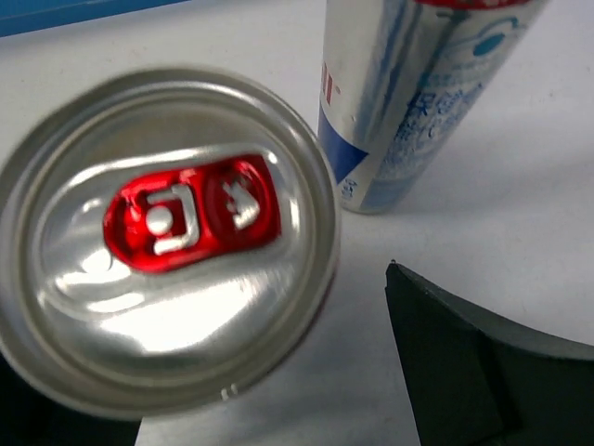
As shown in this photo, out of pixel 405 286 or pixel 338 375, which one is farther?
pixel 338 375

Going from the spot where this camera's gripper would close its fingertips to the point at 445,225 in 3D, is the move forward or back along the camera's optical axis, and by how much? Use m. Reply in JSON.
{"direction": "forward", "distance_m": 0.037}

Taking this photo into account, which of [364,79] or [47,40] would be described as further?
[47,40]

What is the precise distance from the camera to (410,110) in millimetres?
99

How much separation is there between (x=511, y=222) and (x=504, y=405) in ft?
0.48

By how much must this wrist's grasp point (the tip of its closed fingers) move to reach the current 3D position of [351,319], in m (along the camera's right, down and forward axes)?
(0.033, 0.027, 0.026)

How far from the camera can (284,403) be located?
165 millimetres

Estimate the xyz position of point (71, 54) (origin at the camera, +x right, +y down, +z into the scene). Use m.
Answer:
(-0.139, -0.106, 0.222)

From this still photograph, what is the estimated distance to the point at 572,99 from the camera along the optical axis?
205 millimetres

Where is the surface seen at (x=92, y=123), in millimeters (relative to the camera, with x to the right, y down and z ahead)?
(-48, -24, 85)

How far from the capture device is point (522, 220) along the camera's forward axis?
0.19 meters

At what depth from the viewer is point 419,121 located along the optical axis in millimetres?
104

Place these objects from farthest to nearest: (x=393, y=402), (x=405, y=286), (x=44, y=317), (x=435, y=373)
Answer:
(x=393, y=402) → (x=405, y=286) → (x=435, y=373) → (x=44, y=317)

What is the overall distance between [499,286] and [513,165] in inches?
2.64

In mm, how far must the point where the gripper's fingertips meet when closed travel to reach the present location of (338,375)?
61

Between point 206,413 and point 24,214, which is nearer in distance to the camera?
point 24,214

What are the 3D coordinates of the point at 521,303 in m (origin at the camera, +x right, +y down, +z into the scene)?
(0.110, 0.038, 0.175)

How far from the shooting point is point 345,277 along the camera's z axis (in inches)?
7.11

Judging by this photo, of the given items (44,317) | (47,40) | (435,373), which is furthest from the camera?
(47,40)

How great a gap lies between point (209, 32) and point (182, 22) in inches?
0.78

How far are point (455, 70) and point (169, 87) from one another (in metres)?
0.07

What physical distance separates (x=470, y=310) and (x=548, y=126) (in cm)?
16.4

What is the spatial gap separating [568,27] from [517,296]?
0.563 ft

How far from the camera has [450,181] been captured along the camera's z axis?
193 mm

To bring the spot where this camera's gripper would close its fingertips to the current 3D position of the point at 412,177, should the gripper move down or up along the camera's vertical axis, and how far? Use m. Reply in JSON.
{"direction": "up", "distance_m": 0.037}

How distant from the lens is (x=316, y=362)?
170 millimetres

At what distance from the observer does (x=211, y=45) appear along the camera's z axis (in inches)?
8.73
